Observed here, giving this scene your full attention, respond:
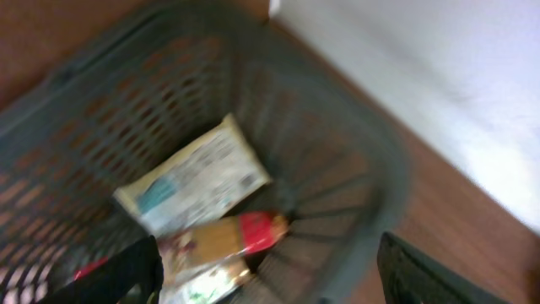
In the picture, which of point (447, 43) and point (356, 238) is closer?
point (356, 238)

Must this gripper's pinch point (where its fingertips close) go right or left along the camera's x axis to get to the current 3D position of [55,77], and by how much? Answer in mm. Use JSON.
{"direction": "left", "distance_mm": 192}

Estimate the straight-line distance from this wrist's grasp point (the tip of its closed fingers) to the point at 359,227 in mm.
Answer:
159

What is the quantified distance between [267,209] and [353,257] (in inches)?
10.16

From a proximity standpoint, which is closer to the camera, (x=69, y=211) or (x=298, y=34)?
(x=69, y=211)

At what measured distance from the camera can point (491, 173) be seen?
0.523m

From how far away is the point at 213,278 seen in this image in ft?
1.249

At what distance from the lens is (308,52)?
0.628 meters

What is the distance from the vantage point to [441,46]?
42.4 cm

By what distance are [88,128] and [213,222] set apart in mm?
208

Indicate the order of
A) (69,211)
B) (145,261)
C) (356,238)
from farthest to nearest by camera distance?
(69,211), (356,238), (145,261)

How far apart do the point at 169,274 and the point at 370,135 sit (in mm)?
317

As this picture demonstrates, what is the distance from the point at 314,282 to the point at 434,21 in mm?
410

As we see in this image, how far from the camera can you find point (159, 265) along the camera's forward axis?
10.0 cm

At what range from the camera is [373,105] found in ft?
1.970

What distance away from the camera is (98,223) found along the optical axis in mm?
415

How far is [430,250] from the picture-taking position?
0.515 m

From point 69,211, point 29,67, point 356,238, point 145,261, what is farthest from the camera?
point 69,211

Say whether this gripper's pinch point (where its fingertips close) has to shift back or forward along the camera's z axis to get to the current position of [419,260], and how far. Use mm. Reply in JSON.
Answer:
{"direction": "back", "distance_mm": 23}

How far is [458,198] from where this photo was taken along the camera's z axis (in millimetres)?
555

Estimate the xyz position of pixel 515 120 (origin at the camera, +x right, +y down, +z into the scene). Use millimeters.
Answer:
(380, -51, 423)

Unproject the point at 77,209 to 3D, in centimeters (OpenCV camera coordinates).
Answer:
(-25.5, 7.4, 35.5)

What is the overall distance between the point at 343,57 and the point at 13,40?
52.6 centimetres

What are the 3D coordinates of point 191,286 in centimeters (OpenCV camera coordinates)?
(-11.0, 18.4, 37.4)

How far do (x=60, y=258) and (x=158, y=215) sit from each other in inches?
5.73

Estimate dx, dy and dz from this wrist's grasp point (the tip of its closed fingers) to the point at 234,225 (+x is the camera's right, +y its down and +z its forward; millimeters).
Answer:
(-52, 73, 306)

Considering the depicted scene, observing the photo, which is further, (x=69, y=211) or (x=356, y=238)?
(x=69, y=211)
